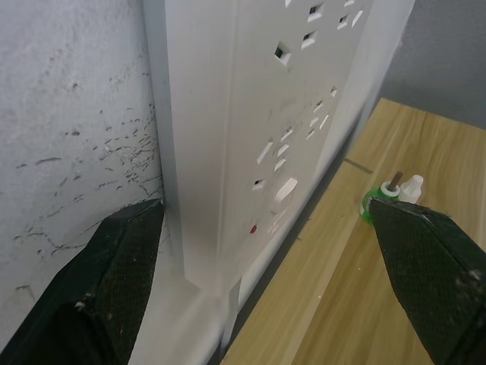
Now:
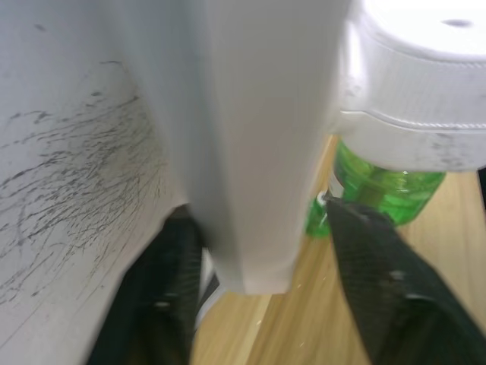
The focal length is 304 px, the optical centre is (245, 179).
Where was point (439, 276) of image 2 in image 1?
on the gripper
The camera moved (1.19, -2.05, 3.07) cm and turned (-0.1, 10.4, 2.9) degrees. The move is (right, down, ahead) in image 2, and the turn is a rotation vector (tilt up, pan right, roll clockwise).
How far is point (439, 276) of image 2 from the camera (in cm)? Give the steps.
Same point in image 1: it moves with the camera, so can't triangulate
Estimated depth ≈ 6.4 cm
